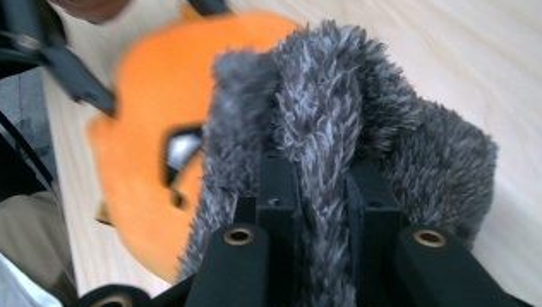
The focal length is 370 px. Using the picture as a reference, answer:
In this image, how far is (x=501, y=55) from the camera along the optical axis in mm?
224

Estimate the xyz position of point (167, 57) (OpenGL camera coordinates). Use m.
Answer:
(-0.043, 0.040, -0.155)

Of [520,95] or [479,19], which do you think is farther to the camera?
[479,19]

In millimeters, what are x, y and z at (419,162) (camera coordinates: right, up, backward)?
(39, -2, -96)

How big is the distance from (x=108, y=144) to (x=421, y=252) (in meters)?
0.135

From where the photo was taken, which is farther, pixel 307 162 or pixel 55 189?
pixel 55 189

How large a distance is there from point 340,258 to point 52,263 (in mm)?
323

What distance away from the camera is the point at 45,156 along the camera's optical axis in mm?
1294

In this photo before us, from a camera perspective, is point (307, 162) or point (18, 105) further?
point (18, 105)

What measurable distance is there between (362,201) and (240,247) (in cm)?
2.5

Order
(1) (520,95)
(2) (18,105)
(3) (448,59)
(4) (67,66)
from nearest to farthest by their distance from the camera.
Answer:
(4) (67,66) < (1) (520,95) < (3) (448,59) < (2) (18,105)

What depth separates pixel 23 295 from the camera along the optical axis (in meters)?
0.296

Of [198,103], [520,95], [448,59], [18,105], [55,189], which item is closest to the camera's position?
[198,103]

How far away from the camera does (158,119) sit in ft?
0.476

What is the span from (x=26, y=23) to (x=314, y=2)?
0.208m

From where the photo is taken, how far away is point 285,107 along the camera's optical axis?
3.40 inches

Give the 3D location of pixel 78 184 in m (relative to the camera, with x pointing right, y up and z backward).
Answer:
(-0.131, -0.021, -0.255)

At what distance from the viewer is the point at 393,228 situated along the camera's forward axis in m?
0.070

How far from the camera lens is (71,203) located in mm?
247

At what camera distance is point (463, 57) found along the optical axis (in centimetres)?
23.0

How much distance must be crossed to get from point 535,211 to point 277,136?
15.0 centimetres

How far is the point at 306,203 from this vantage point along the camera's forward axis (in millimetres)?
81
